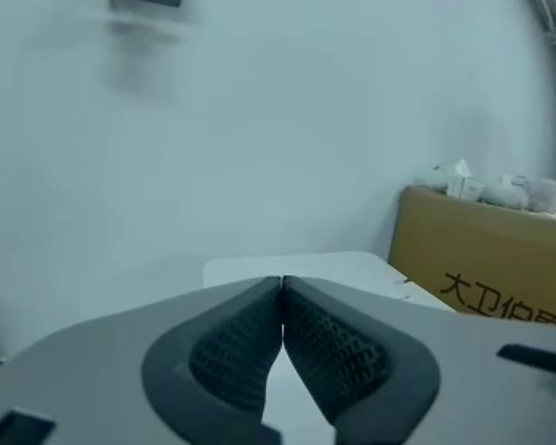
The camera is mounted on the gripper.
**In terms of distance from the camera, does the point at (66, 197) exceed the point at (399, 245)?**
no

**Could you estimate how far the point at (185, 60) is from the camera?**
16.5 inches

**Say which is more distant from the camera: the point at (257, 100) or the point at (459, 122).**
the point at (459, 122)

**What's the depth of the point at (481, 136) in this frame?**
33.8 inches

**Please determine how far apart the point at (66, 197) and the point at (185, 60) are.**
15.8 inches

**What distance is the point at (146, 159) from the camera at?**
18.5 inches

